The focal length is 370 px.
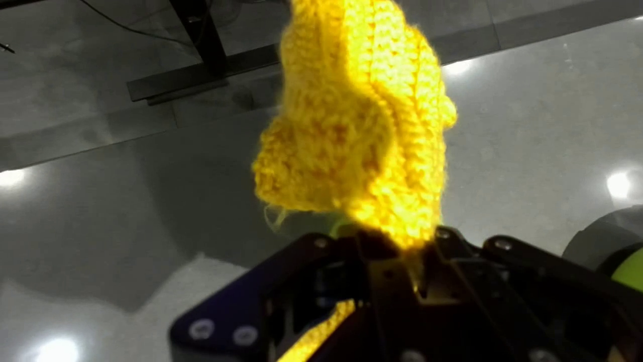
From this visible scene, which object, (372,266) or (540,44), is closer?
(372,266)

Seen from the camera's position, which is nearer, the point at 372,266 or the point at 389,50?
the point at 372,266

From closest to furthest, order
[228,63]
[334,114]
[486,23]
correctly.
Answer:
[334,114]
[228,63]
[486,23]

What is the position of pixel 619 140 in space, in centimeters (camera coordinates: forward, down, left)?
(39.8, -4.5, -32.0)

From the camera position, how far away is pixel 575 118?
0.393m

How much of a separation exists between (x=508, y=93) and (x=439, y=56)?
1056mm

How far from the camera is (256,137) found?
35.5 centimetres

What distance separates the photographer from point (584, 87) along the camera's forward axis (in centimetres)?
39.5

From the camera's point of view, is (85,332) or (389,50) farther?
(85,332)

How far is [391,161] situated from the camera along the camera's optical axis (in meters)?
0.133

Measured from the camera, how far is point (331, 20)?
0.481 ft

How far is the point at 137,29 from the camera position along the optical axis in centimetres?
118.9

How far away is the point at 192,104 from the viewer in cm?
122.4

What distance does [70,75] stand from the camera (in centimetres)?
116.8

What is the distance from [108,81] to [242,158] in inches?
42.18

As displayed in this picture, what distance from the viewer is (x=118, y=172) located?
0.341m

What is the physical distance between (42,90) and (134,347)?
1.171 metres

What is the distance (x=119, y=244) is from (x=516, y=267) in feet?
1.095

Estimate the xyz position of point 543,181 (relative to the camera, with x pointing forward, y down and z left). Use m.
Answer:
(0.386, 0.000, -0.231)

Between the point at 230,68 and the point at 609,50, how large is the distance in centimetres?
101.6

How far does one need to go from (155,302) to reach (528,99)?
0.422m

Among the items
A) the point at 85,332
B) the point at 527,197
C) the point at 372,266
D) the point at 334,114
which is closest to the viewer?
the point at 372,266

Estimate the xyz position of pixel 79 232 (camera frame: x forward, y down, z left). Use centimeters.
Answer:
(33.4, 4.5, 22.0)
